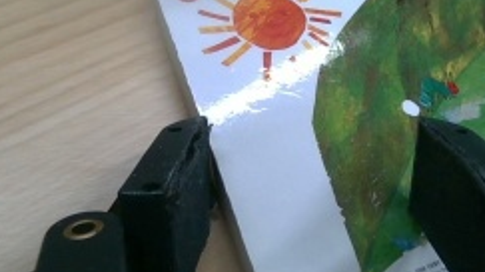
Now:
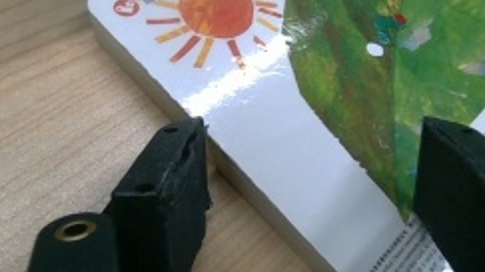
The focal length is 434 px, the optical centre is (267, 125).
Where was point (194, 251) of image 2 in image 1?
on the gripper
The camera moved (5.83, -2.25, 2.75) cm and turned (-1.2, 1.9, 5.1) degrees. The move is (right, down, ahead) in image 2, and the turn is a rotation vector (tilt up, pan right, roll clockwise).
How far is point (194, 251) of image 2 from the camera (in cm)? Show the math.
Same point in image 1: it moves with the camera, so can't triangulate
Depth by eye ≈ 8.1 cm
